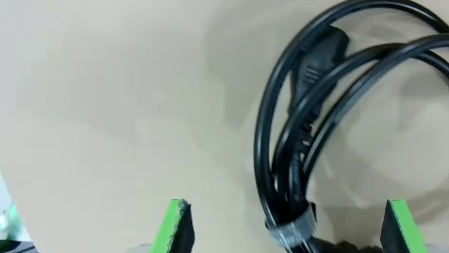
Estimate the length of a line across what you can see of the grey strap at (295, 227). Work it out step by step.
Actual span ≈ 2.0 cm
Opposite edges: (273, 238), (315, 219)
Apparent span = √((315 - 273)² + (238 - 219)²) = 46 px
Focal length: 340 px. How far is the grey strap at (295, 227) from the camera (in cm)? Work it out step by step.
Depth = focal length × actual span / apparent span = 340 × 2.0 / 46 = 14.8 cm
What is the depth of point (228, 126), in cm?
18.3
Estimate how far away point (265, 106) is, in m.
0.139
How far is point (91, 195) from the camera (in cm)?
20.4
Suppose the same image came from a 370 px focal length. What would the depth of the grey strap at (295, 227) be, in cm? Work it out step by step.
Depth = focal length × actual span / apparent span = 370 × 2.0 / 46 = 16.1 cm
